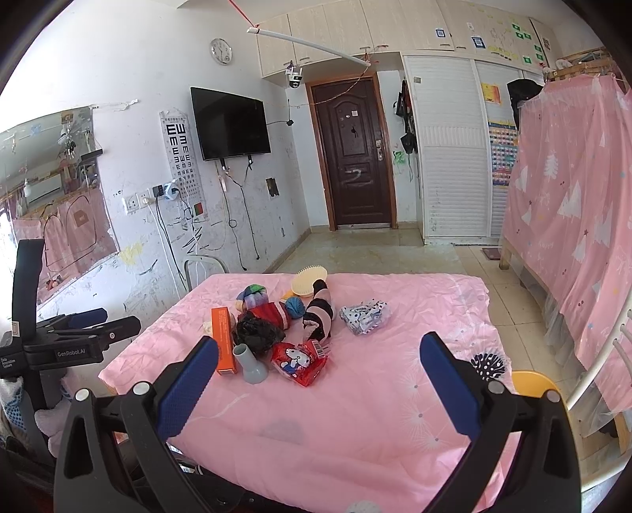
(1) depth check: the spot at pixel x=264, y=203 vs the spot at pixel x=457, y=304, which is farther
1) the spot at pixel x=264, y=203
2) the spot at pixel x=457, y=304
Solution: 1)
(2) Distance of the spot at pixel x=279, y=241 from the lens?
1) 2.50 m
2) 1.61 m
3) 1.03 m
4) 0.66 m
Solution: 1)
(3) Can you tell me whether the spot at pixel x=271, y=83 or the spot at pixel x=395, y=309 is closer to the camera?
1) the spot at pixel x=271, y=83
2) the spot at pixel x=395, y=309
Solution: 2)
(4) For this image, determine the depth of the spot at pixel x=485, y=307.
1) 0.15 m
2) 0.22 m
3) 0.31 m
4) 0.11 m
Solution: 3)
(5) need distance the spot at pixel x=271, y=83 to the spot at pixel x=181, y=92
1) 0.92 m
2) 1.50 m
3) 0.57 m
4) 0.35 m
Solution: 2)
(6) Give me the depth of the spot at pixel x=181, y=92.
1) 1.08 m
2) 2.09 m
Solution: 1)
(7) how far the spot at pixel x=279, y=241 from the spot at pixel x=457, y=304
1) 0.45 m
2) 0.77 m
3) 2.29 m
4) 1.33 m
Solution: 3)
